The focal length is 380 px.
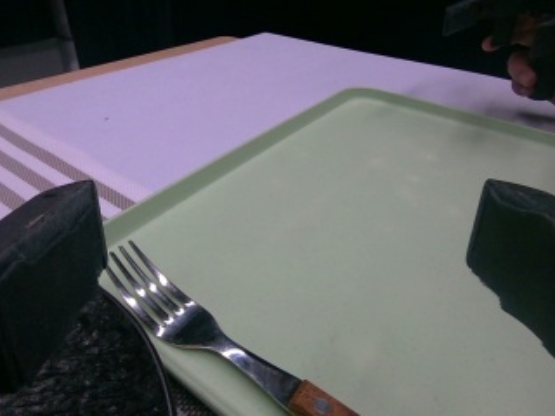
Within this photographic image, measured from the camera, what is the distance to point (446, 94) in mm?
489

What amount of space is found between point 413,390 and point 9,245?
0.159 m

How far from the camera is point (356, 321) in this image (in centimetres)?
18.5

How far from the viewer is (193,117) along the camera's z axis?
1.230 feet

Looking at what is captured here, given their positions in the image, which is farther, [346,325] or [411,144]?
[411,144]

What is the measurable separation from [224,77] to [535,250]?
0.464 metres

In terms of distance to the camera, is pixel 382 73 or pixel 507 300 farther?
pixel 382 73

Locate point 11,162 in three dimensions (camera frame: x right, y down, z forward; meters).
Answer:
(-0.206, -0.036, 0.280)

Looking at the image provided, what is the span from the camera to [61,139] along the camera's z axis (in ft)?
1.035

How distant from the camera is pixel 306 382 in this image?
0.151 meters

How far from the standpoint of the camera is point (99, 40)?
1.638 meters

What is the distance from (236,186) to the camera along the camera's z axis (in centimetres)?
27.1

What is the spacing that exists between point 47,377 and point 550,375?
0.211 metres

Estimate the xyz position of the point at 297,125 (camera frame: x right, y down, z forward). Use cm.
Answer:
(1.8, -7.7, 35.5)

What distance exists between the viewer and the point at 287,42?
0.682 metres

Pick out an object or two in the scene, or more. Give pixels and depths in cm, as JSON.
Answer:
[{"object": "plate", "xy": [101, 377], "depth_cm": 13.6}, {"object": "fork", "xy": [196, 330], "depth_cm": 17.1}]

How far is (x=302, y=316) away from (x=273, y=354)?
0.087 feet

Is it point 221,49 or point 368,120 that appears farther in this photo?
point 221,49
